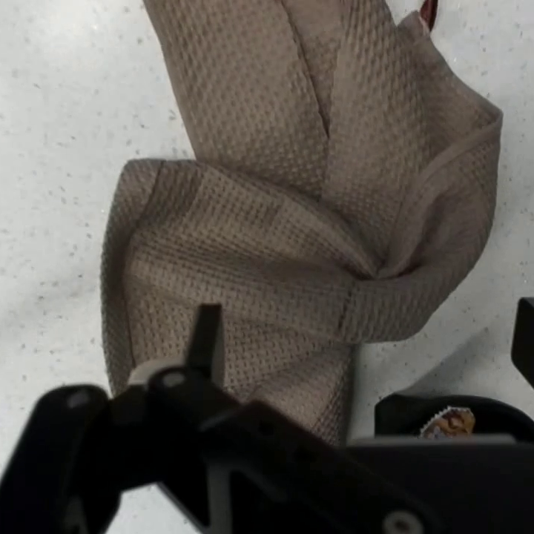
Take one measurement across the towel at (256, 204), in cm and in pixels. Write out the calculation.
True span ≈ 18.1 cm
Endpoints: (118, 181), (485, 243)
Span in pixels = √((485 - 118)² + (243 - 181)²) = 372 px
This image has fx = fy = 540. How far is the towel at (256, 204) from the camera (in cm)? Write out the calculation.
Depth = focal length × true span / span in pixels = 540 × 18.1 / 372 = 26.3 cm
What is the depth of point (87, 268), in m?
0.291
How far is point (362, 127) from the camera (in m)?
0.279
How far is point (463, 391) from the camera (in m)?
0.366
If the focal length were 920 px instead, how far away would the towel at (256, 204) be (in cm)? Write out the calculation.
Depth = focal length × true span / span in pixels = 920 × 18.1 / 372 = 44.8 cm
